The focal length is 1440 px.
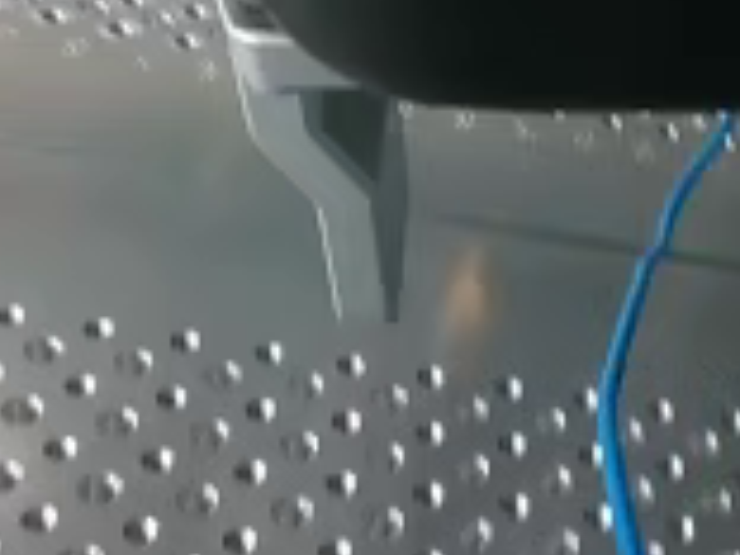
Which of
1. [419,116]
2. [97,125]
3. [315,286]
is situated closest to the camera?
[315,286]

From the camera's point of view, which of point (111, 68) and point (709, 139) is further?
point (709, 139)

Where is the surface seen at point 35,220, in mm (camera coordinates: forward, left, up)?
(380, 84, 15)

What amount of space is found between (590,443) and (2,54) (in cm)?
21.2

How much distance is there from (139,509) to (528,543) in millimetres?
84

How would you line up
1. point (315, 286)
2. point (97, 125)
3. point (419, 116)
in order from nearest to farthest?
point (315, 286)
point (97, 125)
point (419, 116)

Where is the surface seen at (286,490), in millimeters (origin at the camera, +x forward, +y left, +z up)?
(322, 18, -47)

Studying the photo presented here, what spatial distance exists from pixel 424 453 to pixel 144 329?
7.4 centimetres

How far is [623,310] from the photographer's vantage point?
0.392 metres

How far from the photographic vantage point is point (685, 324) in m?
0.392

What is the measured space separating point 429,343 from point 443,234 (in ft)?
0.156

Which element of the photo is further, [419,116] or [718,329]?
[419,116]

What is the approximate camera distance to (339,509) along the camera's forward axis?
12.61 inches

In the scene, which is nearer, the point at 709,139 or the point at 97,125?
the point at 97,125

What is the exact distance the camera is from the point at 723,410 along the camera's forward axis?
0.368m

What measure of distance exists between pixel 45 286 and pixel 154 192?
0.049 metres

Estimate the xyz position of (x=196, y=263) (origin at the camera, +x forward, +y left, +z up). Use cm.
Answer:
(37.7, 4.4, 0.4)

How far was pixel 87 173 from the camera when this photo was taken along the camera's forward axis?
1.310 ft

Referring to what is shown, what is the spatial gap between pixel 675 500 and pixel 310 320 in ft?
0.332

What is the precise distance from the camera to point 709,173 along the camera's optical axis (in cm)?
45.7

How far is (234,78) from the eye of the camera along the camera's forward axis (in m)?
0.449

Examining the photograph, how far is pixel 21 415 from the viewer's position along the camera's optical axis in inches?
12.99

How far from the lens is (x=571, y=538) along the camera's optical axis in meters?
0.325
